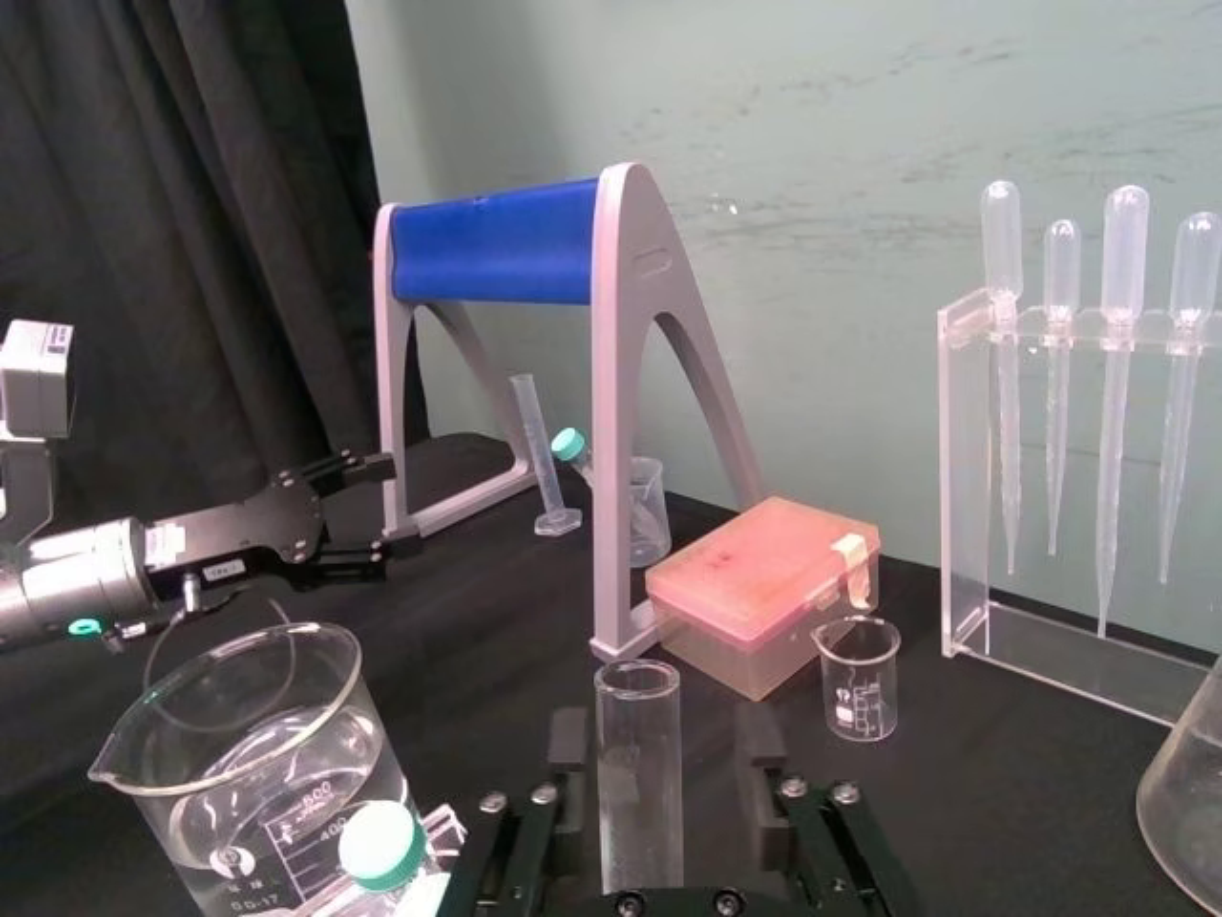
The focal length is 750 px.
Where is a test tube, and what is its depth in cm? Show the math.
Position in the image: (558, 520)
Endpoints: (538, 398), (560, 534)
Size in the image = √((560 − 538)² + (534 − 398)²) = 138 px
True size ≈ 11.5 cm
Depth = focal length × true size / size in the image = 750 × 11.5 / 138 = 62.5 cm
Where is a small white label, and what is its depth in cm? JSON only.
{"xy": [231, 568], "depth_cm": 42.8}
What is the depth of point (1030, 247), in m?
0.61
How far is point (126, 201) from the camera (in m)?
1.02
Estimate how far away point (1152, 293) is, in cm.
54.9
